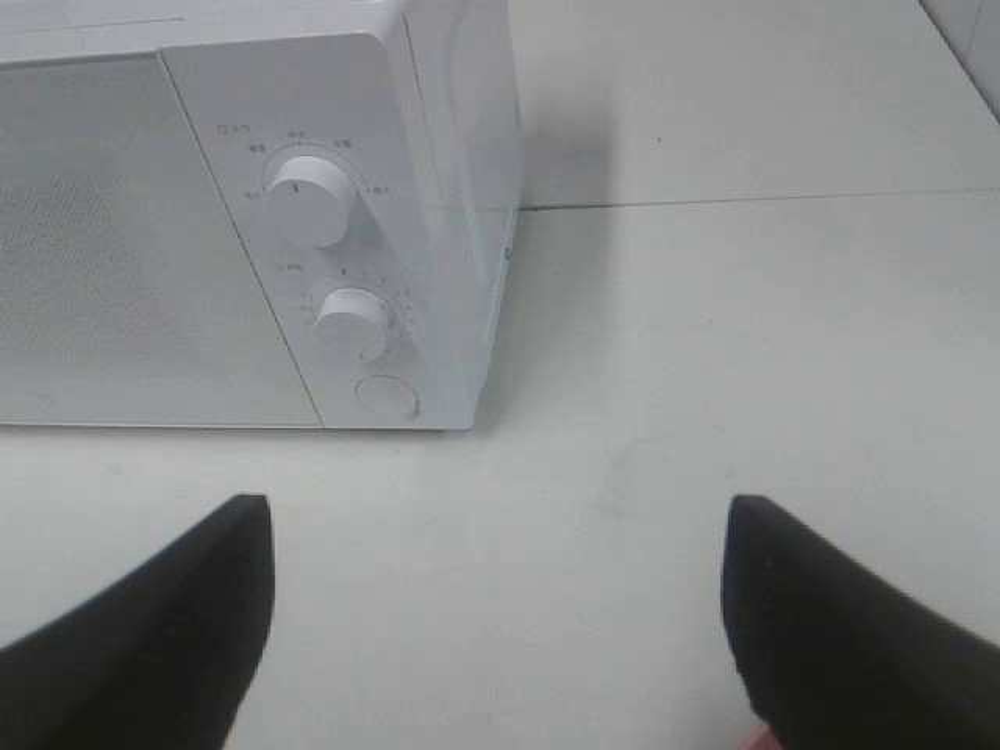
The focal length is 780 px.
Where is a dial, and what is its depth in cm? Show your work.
Position in the image: (310, 202)
Edges: (290, 241), (330, 161)
Size in the image = √((330 − 290)² + (241 − 161)²) = 89 px
Physical size ≈ 4.1 cm
Depth = focal length × physical size ÷ size in the image = 780 × 4.1 ÷ 89 = 35.9 cm
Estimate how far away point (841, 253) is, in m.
0.551
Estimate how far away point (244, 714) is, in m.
0.366
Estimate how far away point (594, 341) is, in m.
0.518
